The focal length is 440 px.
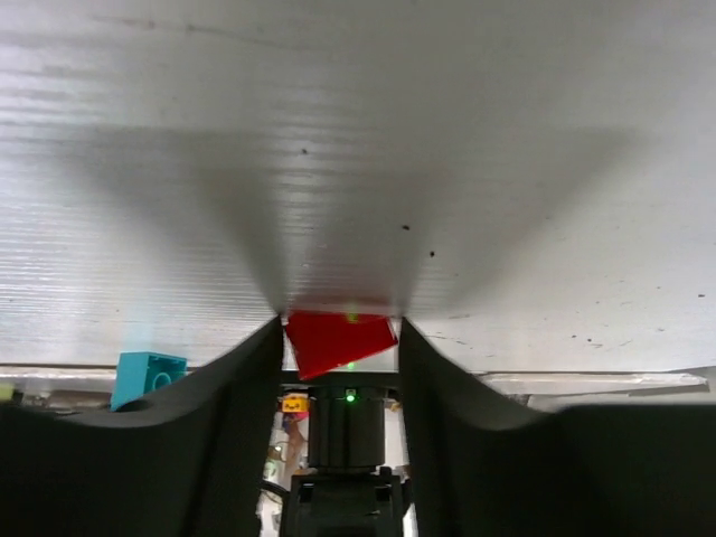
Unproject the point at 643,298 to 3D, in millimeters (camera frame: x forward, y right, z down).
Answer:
(124, 81, 7)

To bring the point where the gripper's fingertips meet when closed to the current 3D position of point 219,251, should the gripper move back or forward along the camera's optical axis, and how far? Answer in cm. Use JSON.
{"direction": "back", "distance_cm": 6.2}

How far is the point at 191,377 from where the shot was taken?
0.092 meters

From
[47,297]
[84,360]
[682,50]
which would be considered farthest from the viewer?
[84,360]

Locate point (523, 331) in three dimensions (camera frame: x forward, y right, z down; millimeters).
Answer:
(173, 65, 22)

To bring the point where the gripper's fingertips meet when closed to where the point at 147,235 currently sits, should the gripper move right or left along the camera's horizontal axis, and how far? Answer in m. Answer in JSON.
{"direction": "left", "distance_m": 0.033}

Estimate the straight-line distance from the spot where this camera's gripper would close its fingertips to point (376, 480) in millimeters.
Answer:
219

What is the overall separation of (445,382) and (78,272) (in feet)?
0.282

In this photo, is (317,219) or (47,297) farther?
(47,297)

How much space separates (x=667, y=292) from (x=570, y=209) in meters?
0.071

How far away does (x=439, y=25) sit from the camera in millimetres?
37

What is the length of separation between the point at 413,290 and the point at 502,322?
0.056m

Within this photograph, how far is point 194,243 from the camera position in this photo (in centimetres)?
8.4

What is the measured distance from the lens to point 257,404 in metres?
0.099

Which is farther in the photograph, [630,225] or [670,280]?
[670,280]

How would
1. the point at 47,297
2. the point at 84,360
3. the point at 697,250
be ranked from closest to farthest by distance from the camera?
1. the point at 697,250
2. the point at 47,297
3. the point at 84,360

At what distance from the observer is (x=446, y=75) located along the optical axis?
4.2cm

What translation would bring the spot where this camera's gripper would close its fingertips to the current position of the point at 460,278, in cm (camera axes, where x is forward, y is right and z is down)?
(-4.4, 3.1, -1.6)

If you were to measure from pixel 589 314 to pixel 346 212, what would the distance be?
0.110m

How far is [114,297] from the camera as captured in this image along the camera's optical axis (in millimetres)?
122

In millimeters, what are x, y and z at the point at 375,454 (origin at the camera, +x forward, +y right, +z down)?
(332, 13, 137)

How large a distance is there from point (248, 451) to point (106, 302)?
0.070m

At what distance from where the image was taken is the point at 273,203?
0.223 ft

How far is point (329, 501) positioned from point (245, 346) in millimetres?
237

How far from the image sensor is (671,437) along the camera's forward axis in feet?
0.109

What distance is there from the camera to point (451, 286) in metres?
0.113

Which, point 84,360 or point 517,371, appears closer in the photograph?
point 84,360
